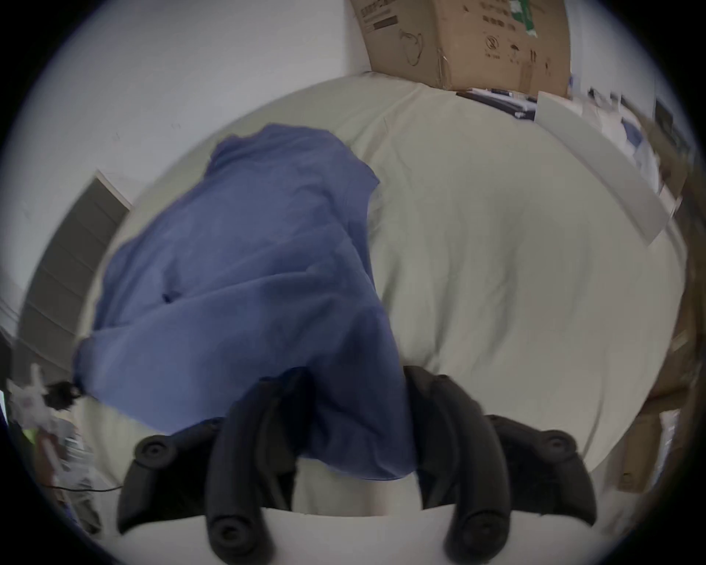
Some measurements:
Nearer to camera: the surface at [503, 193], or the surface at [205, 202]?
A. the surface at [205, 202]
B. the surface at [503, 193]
B.

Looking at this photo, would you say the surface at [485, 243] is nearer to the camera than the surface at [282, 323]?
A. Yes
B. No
A.

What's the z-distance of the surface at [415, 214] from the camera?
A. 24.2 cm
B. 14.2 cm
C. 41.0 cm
B.

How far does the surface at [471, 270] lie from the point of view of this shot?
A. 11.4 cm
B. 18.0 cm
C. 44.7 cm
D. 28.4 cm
A.

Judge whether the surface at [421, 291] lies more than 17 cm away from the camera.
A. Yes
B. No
B.

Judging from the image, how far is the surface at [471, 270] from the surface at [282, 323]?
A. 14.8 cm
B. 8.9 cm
A.

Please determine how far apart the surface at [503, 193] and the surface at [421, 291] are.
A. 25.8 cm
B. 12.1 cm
B.

